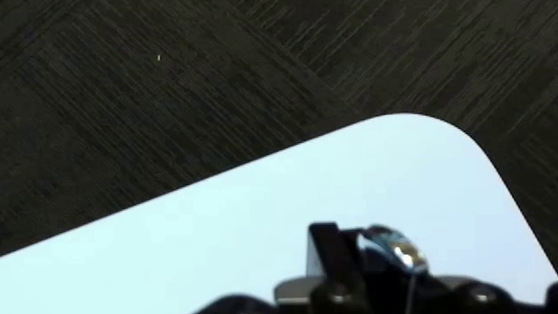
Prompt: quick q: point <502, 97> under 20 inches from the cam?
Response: No

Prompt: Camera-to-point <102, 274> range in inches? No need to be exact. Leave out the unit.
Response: 10

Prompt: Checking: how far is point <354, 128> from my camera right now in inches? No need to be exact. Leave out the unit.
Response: 11

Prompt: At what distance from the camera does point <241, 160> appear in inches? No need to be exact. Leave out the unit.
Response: 38

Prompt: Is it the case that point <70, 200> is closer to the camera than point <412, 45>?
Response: Yes

